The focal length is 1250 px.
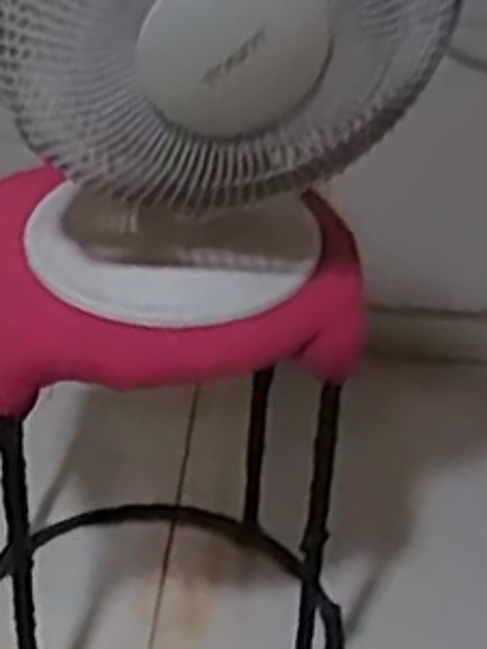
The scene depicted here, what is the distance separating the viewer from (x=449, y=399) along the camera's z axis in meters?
1.535

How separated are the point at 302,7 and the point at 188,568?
68.3 centimetres

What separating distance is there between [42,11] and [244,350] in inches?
10.68

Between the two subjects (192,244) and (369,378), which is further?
(369,378)

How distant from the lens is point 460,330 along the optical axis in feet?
4.899

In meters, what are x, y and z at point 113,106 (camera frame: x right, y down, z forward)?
(-0.073, -0.120, 0.710)

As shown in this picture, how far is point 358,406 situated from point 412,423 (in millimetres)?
70

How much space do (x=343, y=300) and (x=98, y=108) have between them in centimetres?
25.6

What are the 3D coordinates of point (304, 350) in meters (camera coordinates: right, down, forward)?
(0.041, 0.018, 0.860)

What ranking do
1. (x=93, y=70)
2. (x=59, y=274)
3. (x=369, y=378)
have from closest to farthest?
(x=93, y=70) → (x=59, y=274) → (x=369, y=378)

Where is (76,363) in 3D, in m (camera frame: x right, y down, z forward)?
(-0.107, 0.025, 0.797)

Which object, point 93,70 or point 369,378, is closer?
point 93,70

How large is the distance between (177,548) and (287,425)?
0.206 metres

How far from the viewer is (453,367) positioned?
1.531 m

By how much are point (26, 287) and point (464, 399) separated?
0.818 m

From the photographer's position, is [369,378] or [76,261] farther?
[369,378]

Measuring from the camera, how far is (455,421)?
5.032ft

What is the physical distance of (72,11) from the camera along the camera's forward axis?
0.664 m

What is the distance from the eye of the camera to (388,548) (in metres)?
1.533

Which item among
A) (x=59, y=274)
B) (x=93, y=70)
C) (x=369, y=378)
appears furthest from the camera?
(x=369, y=378)

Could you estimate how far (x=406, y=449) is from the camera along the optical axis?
1.522 meters

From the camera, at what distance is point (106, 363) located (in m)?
0.799

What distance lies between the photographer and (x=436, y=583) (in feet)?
3.947
